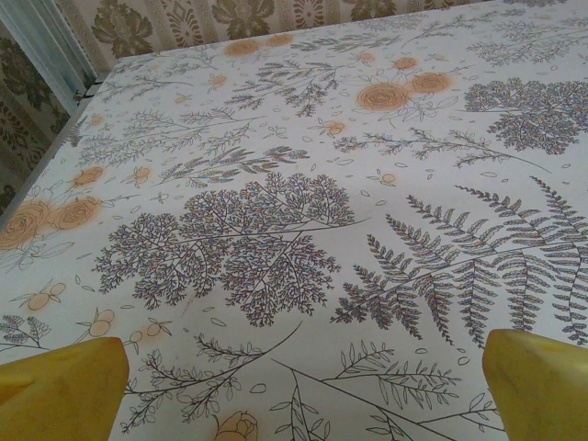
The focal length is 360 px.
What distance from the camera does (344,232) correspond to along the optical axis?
202 mm

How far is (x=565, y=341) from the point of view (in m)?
0.148

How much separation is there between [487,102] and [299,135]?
0.457 feet

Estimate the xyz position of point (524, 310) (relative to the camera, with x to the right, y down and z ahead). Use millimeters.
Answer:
(102, 40, 159)

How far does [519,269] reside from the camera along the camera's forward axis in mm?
172

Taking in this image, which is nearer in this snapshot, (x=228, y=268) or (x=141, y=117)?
(x=228, y=268)

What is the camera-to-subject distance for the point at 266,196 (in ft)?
0.755

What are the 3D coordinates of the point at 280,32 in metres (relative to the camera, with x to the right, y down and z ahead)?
(-0.018, -0.209, 0.394)

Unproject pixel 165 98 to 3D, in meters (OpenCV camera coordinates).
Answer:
(-0.123, -0.115, 0.334)

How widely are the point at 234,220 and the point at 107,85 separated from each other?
0.263m

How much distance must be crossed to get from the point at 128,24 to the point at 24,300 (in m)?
0.336

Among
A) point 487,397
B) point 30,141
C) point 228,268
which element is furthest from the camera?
point 30,141

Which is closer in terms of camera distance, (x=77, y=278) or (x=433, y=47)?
(x=77, y=278)

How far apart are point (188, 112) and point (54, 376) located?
275 mm

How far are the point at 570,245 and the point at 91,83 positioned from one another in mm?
502

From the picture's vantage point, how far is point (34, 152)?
0.380 m

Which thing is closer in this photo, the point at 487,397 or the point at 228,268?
the point at 487,397

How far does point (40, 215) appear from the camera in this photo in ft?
0.824

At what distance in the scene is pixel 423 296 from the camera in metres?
0.170

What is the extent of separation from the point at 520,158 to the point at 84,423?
0.247 m

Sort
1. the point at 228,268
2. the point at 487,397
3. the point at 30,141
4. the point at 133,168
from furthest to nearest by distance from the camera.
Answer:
1. the point at 30,141
2. the point at 133,168
3. the point at 228,268
4. the point at 487,397

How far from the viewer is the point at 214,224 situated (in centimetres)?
22.1

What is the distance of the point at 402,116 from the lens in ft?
0.867
